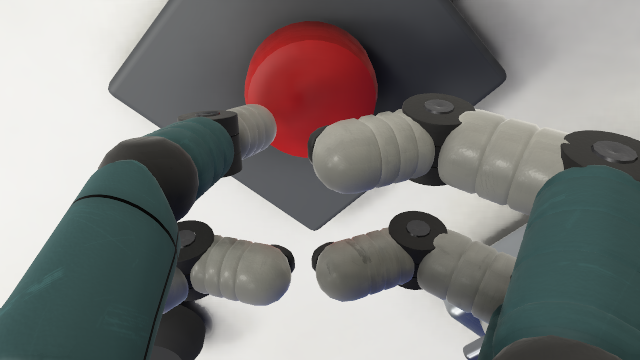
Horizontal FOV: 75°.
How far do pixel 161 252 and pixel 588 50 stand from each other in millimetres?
202

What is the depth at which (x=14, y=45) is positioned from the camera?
0.567 feet

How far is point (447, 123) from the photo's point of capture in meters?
0.09

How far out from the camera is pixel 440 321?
0.990ft

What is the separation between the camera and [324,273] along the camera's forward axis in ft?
0.35

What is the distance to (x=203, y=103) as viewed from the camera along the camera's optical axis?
173mm

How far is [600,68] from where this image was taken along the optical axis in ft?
0.63

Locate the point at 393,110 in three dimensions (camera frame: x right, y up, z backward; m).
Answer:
(0.032, 0.030, -0.179)

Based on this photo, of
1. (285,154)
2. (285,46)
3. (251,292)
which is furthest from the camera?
(285,154)

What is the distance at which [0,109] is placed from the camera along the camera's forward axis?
18.9cm

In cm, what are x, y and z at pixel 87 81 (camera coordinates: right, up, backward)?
(-10.3, 4.3, -18.3)

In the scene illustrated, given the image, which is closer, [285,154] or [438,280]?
[438,280]

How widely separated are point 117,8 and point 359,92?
10.3 cm

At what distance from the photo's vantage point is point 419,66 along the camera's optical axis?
168 millimetres

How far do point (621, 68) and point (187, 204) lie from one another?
207 millimetres

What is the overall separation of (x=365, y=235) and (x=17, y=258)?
232 mm

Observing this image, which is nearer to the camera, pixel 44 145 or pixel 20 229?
pixel 44 145

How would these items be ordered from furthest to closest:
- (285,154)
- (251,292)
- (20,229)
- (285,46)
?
(20,229) → (285,154) → (285,46) → (251,292)

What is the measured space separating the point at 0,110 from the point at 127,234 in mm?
179

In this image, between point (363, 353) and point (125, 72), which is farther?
point (363, 353)

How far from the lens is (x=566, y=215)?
0.06m

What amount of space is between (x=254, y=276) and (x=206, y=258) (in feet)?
0.05

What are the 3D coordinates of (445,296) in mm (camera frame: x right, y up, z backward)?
(33, -31, -109)
